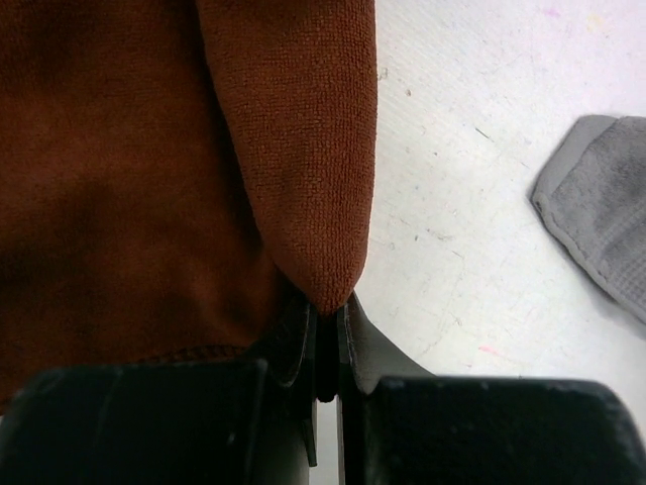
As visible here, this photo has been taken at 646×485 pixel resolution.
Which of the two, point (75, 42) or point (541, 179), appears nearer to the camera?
point (75, 42)

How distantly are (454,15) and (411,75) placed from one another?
0.132 ft

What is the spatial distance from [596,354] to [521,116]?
16.4cm

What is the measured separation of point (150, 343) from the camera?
0.151 m

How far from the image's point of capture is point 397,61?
0.181 m

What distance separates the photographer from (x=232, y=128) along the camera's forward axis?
13.7 centimetres

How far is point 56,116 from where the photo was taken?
12.9cm

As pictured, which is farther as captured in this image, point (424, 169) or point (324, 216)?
point (424, 169)

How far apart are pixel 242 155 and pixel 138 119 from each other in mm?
39

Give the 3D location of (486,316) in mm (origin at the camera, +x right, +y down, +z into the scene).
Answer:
(85, 37, 216)

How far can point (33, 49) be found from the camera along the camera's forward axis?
123 millimetres

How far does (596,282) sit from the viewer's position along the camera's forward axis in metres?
0.251

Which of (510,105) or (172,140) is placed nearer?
(172,140)

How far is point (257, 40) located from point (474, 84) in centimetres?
12.0

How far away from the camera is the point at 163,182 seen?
0.144 meters

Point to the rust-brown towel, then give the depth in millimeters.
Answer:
[121, 152], 137 millimeters

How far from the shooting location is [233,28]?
0.131m

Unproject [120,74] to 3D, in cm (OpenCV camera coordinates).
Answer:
(-7.2, -5.9, 13.4)
